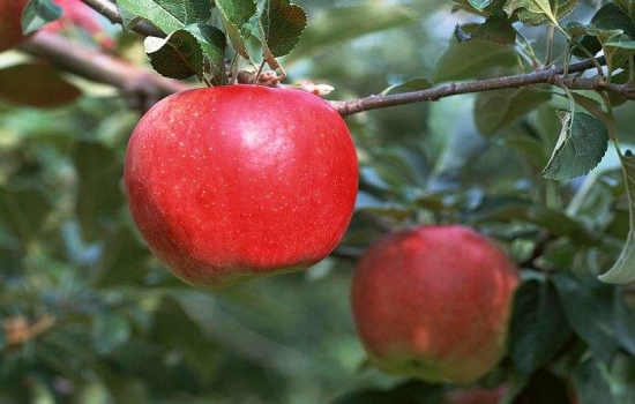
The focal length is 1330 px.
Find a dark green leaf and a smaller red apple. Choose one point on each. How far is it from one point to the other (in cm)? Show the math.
Dark green leaf: pixel (537, 326), depth ~ 64.0 cm
Smaller red apple: pixel (434, 304), depth ~ 63.9 cm
Gap across the image ~ 5.1 cm
Depth gap = 64.0 - 63.9 = 0.1 cm
Distance = sqrt(gap across the image**2 + depth gap**2) = sqrt(5.1**2 + 0.1**2) = 5.1 cm
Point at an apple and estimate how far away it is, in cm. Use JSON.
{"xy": [241, 181], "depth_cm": 47.3}
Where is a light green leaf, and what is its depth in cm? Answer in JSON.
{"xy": [472, 59], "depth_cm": 58.8}
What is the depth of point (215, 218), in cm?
47.7
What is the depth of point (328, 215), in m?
0.488
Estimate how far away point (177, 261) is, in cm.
48.9
